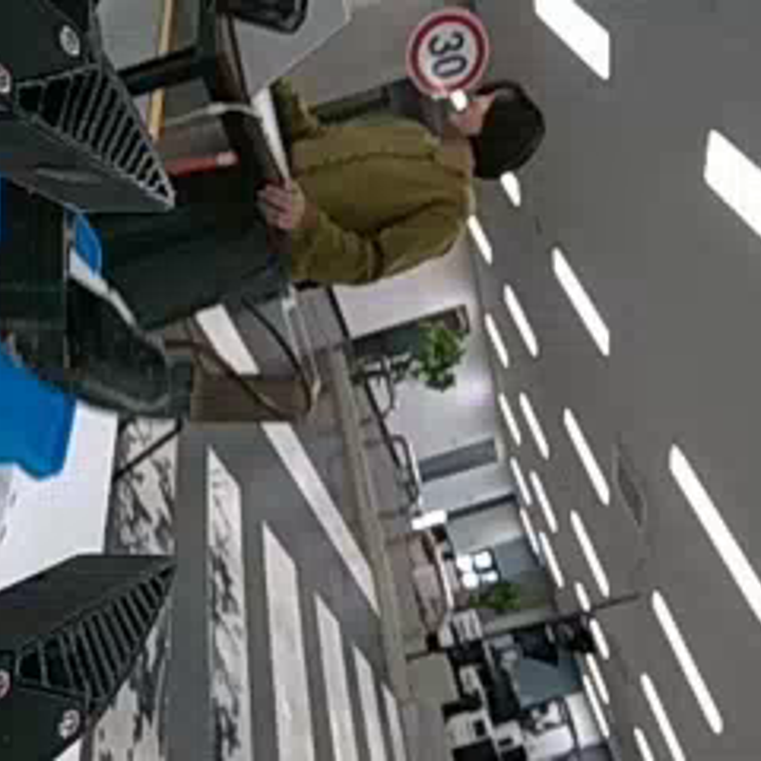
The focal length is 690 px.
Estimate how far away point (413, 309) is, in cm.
981.6
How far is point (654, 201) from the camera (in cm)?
404.9
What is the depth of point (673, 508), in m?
5.29
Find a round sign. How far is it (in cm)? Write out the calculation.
Pixel: (448, 39)
Opposite edges: (410, 52), (489, 52)
Span in pixels = 489 - 410 = 79 px
Real span ~ 45.1 cm
Distance = focal length * real span / span in pixels = 690 * 45.1 / 79 = 393.9 cm
